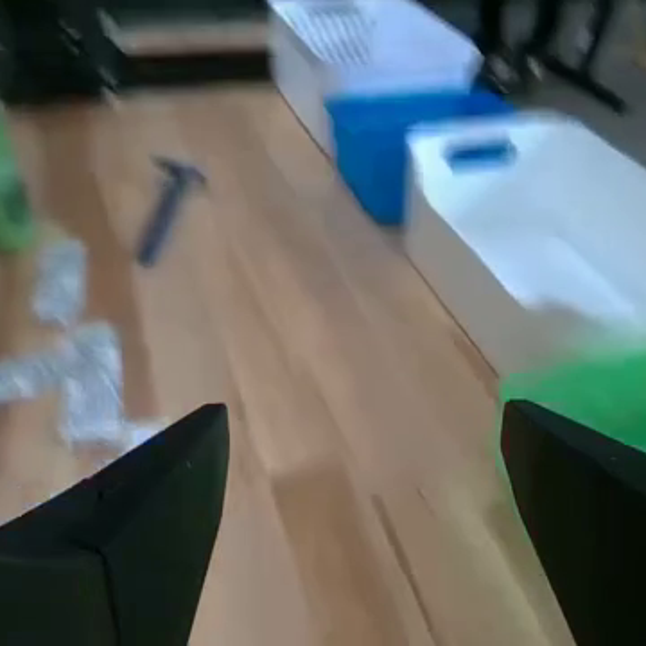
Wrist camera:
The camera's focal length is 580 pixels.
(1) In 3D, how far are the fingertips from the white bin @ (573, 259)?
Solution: 37.1 centimetres.
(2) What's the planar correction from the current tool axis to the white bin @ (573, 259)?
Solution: Right by 17.6 centimetres and down by 5.1 centimetres.
